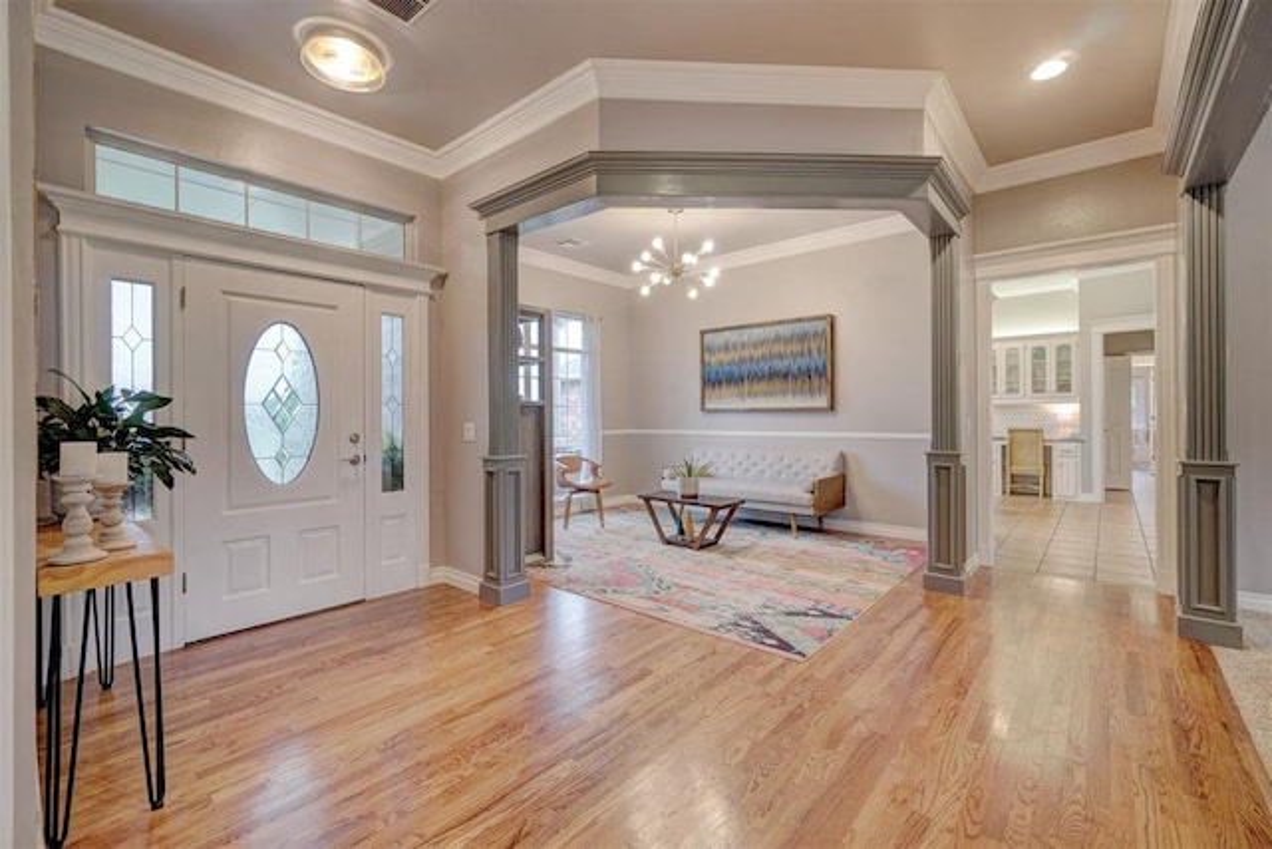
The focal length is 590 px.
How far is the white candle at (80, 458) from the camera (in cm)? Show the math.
Endpoints: (58, 460), (97, 460)
True span ≈ 11.2 cm
Apparent span = 97 − 58 = 39 px
Distance from the camera = focal length × true span / apparent span = 590 × 11.2 / 39 = 169.4 cm
